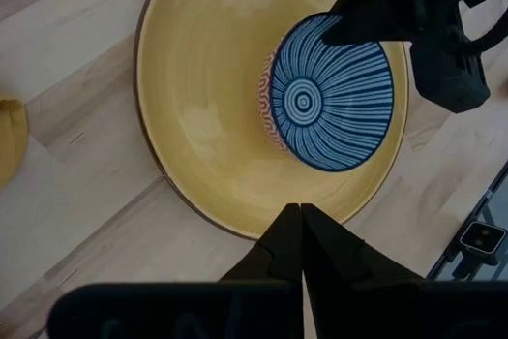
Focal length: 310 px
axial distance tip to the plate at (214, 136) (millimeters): 154
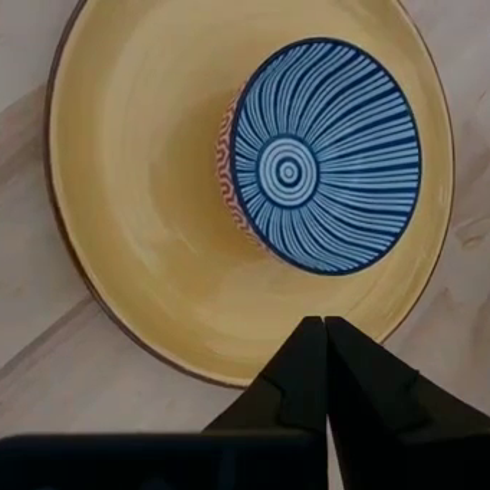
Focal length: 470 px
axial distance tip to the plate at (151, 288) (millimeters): 134
